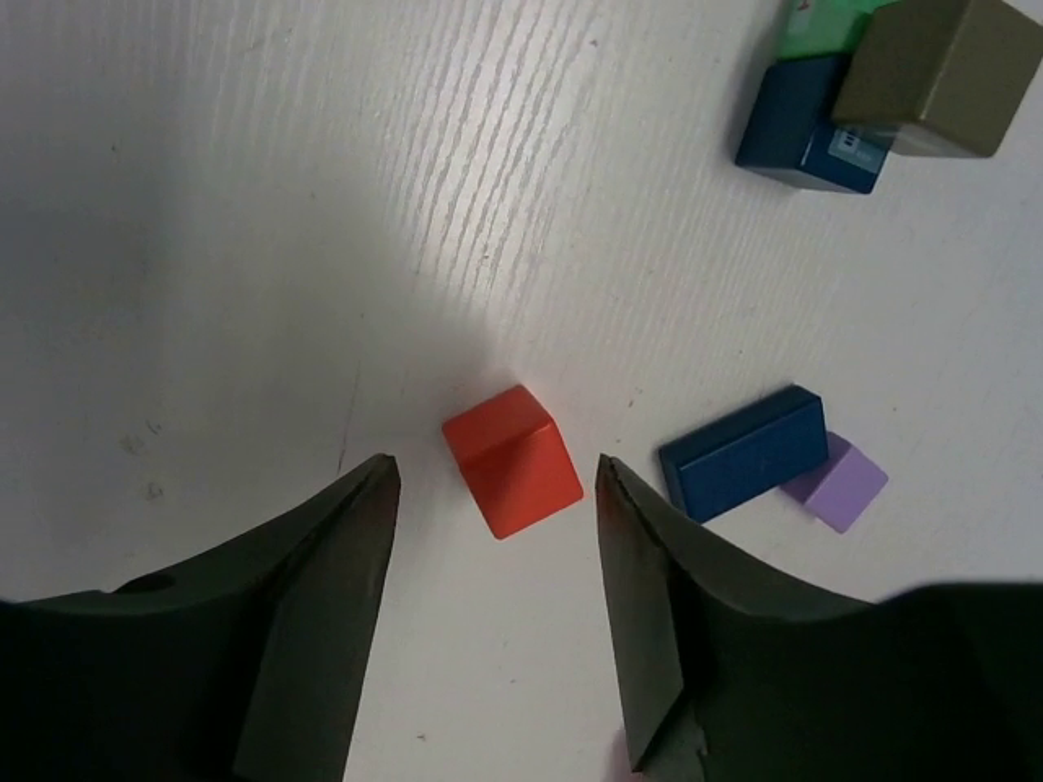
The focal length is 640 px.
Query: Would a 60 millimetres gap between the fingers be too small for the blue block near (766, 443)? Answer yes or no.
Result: No.
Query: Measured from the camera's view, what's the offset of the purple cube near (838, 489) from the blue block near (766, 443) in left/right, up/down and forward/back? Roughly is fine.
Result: 35 millimetres right, 19 millimetres down and 19 millimetres forward.
